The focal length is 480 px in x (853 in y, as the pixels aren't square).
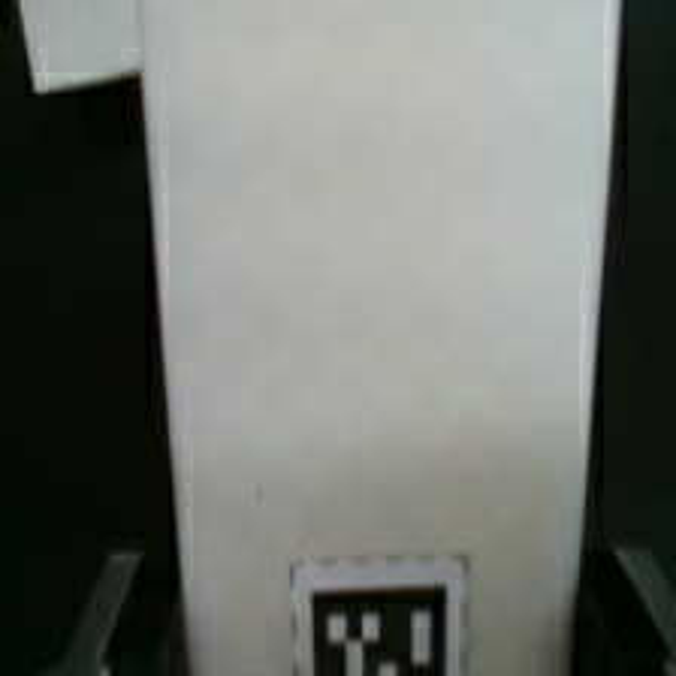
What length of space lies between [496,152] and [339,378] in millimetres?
29

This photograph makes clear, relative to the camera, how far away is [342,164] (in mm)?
68

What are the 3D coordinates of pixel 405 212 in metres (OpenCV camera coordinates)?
(0.009, -0.010, 0.069)

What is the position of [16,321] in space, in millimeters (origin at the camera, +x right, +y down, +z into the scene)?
(-155, -3, 228)

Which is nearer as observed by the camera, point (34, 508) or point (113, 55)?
point (113, 55)

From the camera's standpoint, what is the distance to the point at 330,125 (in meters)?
0.067

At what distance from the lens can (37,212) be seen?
0.726ft

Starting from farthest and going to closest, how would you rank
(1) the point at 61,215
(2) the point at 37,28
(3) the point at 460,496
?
(1) the point at 61,215, (2) the point at 37,28, (3) the point at 460,496

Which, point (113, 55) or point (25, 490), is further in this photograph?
point (25, 490)

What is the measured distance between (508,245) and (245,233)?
1.52 inches

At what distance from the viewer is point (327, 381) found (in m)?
0.071

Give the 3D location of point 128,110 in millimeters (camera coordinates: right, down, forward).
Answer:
(-96, -56, 215)

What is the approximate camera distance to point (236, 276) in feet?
0.230

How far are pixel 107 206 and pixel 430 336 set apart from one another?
0.196 m

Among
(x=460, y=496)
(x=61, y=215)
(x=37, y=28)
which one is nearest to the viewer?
(x=460, y=496)

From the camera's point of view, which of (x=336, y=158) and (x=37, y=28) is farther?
(x=37, y=28)

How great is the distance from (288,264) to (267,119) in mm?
12

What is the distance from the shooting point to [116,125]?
216mm

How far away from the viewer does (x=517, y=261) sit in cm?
7.1

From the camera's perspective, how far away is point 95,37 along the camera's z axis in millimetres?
184

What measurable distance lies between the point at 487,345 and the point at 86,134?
206mm

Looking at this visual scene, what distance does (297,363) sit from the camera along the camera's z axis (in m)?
0.072
